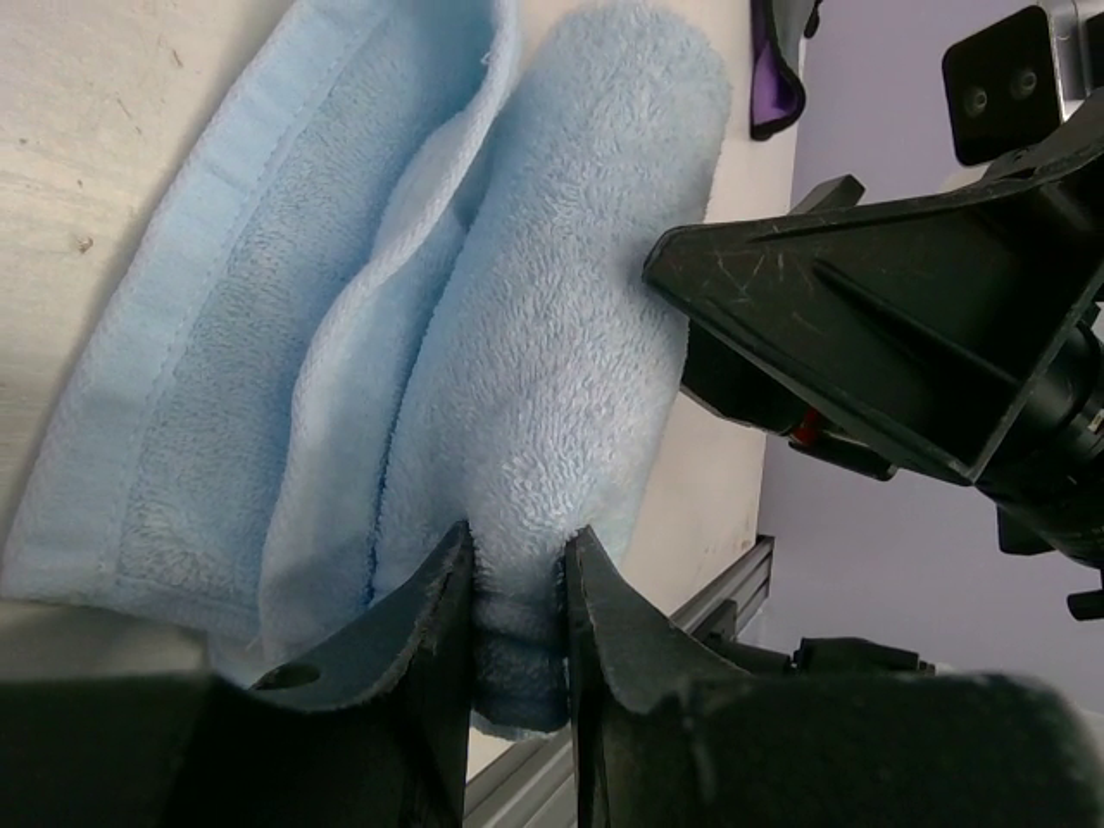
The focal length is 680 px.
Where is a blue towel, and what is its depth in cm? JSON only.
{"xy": [269, 440], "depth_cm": 15.5}
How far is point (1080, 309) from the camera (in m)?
0.14
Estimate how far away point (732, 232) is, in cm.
13.9
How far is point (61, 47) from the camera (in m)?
0.11
